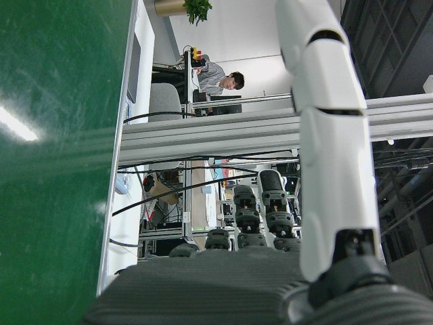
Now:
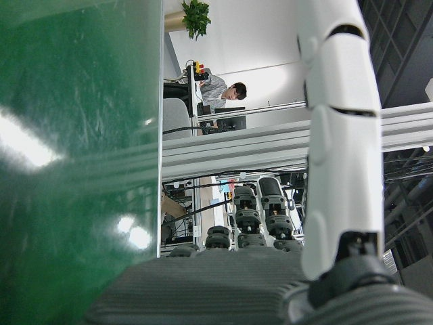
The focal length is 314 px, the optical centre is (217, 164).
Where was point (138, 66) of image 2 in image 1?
[96, 45]
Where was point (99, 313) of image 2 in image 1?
on the gripper
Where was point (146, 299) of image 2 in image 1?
on the gripper
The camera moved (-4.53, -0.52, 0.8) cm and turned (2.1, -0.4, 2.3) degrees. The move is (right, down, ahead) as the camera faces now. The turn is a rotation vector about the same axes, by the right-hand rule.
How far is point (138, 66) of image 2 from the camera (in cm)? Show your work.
Same point in image 1: (96, 45)
Lens distortion: small
Corrected for the turn = (96, 45) rotated by (-2.1, 0.4, -2.3) degrees = (96, 63)
Disparity in x = 96 - 138 = -42 px
Pixels from centre = 96 - 217 = -121 px
Depth = (focal length · move right - pixels from centre · move ahead) / disparity = (314 · (-4.53) - (-121) · 0.8) / (-42) = (-1422.42 - (-96.8)) / (-42) = -1325.62 / (-42) = 31.6 cm
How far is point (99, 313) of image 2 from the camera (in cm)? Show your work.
Same point in image 1: it moves with the camera, so can't triangulate
Depth ≈ 8.1 cm
